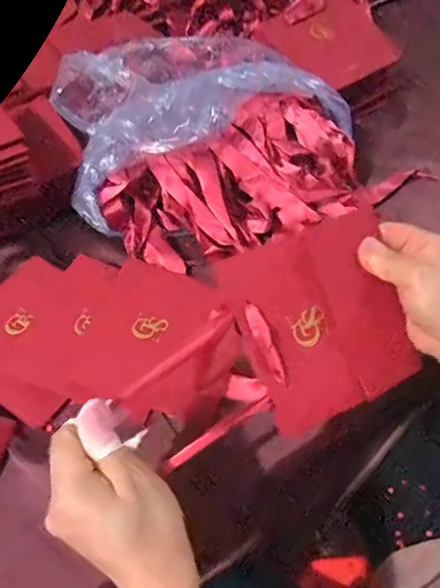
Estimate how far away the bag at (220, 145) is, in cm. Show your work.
Opposite edges: (55, 110), (350, 110)
Real span ~ 34.0 cm
Span in the image = 350 - 55 = 295 px
Focal length ~ 450 px
Distance from the camera = focal length * real span / span in the image = 450 * 34.0 / 295 = 51.9 cm
